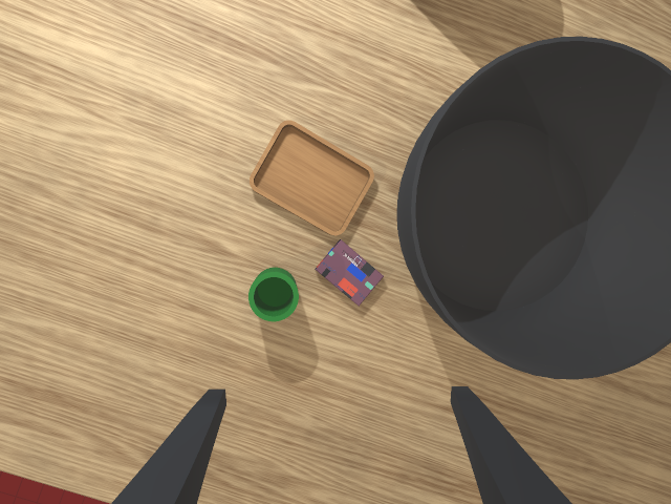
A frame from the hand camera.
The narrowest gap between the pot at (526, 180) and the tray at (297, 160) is 0.030 metres.
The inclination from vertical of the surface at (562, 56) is 4°.
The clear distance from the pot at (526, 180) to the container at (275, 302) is 0.098 metres.
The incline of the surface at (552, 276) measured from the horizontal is 0°.
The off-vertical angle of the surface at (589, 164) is 21°.
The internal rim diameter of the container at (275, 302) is 0.035 metres.
